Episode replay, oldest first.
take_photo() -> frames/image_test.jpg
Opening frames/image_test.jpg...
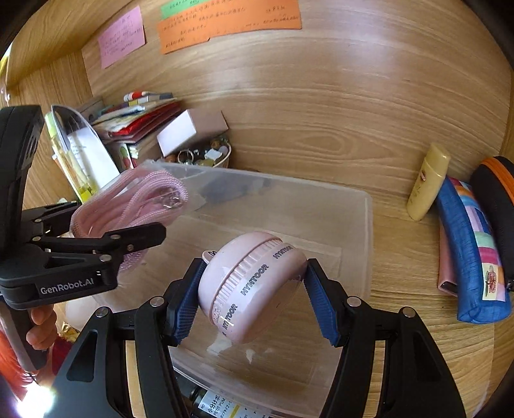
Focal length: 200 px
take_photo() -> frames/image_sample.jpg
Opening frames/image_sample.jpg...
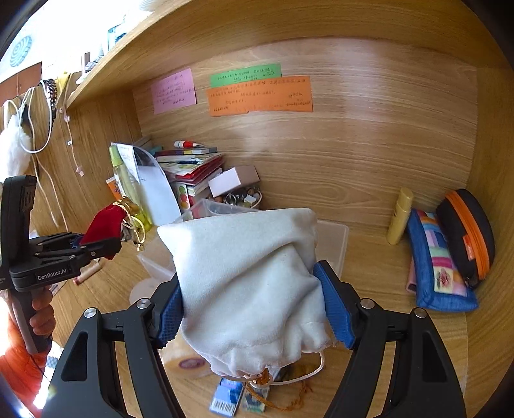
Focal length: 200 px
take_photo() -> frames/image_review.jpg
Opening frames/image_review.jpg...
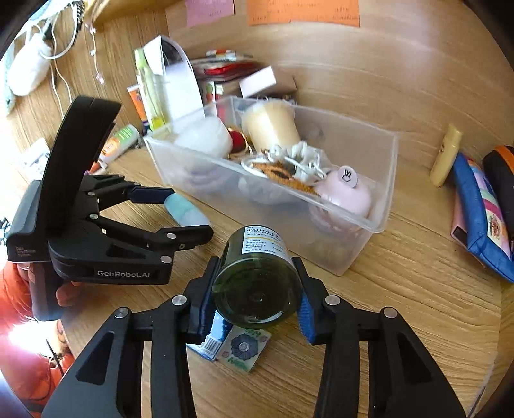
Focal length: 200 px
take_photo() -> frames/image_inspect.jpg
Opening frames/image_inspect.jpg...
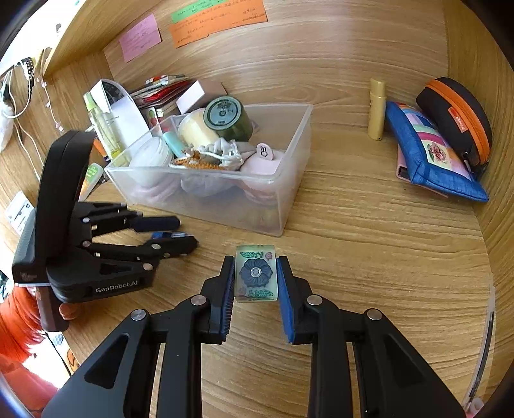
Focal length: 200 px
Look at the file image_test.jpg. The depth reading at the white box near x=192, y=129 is 0.207 m.
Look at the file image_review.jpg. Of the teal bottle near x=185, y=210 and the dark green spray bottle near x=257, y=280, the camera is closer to the dark green spray bottle.
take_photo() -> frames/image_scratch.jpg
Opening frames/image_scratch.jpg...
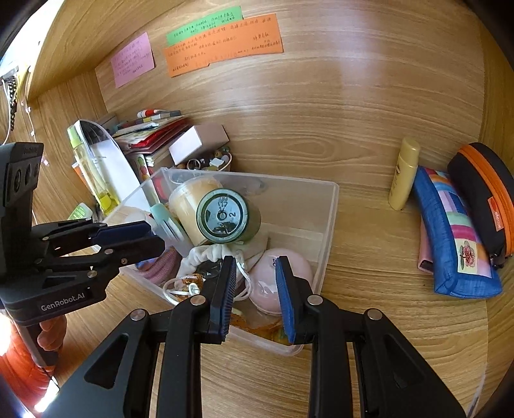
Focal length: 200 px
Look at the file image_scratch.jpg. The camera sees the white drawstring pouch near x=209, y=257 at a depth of 0.154 m.
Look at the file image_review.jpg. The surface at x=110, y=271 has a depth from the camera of 0.087 m.
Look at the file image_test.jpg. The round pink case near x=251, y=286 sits 0.080 m from the camera.
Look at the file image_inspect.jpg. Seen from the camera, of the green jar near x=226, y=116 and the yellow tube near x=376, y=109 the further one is the yellow tube.
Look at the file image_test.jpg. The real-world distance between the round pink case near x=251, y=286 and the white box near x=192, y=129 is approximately 0.193 m.
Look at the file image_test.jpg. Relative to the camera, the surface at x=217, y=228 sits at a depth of 0.230 m.
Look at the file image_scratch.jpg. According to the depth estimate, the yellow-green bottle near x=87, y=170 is 0.282 m from the camera.
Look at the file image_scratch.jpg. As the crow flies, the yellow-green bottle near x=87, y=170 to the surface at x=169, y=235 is 0.274 m.
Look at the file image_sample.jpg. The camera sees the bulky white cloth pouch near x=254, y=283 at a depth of 0.088 m.
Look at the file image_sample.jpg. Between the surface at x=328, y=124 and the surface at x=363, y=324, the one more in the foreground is the surface at x=363, y=324.
